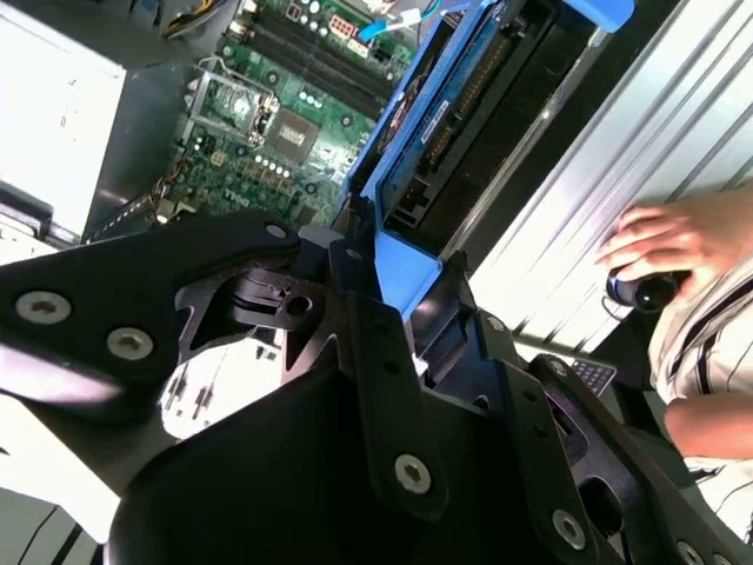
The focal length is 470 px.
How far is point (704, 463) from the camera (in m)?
0.636
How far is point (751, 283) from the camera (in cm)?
61.9
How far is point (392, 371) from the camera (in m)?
0.083
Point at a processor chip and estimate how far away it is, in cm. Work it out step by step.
Pixel: (291, 138)
Opposite edges: (271, 126), (312, 146)
Size in pixels = sqrt((312 - 271)**2 + (146 - 126)**2) = 46 px
Actual size ~ 4.2 cm
Distance from the camera = focal length * actual size / size in pixels = 470 * 4.2 / 46 = 42.9 cm
